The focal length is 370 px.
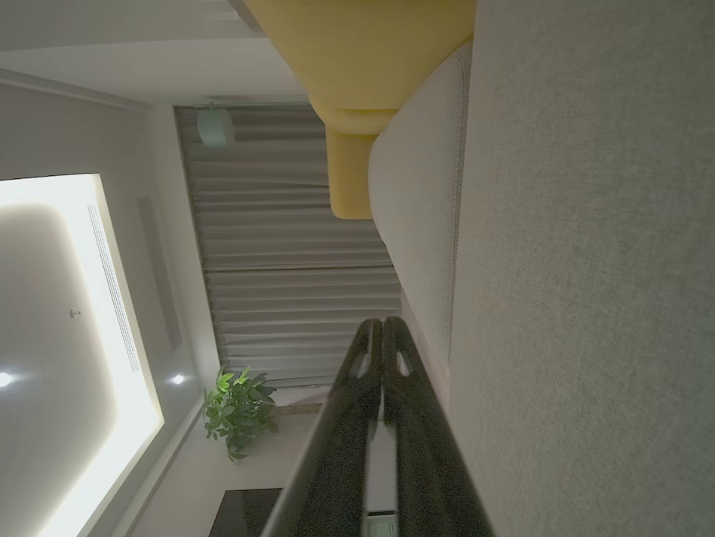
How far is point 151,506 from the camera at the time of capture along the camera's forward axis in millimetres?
2781

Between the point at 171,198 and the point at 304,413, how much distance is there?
8.186 ft

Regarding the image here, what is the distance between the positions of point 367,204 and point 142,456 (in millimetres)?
2747

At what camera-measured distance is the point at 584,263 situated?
0.173 metres

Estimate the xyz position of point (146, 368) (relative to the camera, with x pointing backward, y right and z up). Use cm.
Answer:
(-317.0, -178.7, -84.8)

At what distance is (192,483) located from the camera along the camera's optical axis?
9.849 feet

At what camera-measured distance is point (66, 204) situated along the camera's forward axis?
255.6cm

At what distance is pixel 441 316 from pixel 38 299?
102.64 inches

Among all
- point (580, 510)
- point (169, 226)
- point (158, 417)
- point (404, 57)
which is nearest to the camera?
point (580, 510)

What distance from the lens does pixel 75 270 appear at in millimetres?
2566

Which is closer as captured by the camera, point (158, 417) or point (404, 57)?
point (404, 57)

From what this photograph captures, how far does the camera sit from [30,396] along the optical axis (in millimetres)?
2103

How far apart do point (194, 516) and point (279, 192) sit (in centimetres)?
289.9

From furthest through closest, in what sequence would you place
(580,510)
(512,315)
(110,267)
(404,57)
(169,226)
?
(169,226)
(110,267)
(404,57)
(512,315)
(580,510)

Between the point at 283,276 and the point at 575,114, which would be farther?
the point at 283,276

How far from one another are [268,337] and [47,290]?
7.114ft

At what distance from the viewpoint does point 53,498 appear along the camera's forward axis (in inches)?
83.71

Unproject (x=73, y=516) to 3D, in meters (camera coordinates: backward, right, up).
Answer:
(-2.263, -1.816, -1.573)

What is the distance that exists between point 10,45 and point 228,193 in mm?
2187

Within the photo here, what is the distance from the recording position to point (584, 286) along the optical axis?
0.568 ft

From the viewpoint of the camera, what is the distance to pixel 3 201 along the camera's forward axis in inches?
82.40

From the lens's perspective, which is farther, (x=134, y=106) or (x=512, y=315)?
(x=134, y=106)

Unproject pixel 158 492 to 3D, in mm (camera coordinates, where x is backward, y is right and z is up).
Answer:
(-2919, -1617, -1817)
